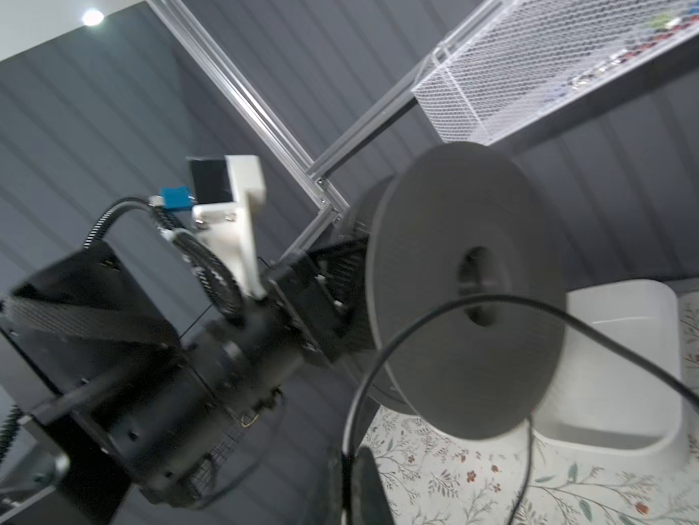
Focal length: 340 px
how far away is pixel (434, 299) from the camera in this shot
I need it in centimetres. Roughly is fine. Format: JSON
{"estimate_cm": 22}
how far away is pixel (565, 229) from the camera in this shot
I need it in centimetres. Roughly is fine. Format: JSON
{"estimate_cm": 58}
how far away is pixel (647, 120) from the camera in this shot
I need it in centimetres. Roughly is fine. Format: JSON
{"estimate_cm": 43}
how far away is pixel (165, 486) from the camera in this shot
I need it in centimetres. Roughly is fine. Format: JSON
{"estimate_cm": 18}
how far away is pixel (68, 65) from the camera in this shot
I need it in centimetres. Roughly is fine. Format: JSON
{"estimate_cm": 63}
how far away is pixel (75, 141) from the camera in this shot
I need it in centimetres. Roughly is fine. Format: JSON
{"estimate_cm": 61}
